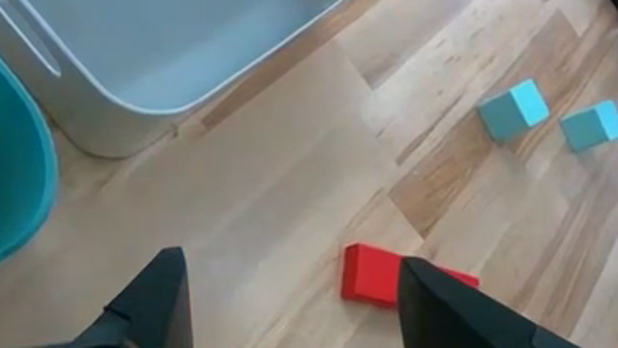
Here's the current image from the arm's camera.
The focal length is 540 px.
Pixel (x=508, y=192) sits 38.4 centimeters from the camera.
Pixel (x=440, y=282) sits 9.1 centimeters from the camera.
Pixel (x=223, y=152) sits 27.9 centimeters from the camera.
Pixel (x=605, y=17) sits 52.3 centimeters from the camera.
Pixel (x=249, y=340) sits 25.7 centimeters from the camera.
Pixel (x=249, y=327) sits 25.9 centimeters from the camera.
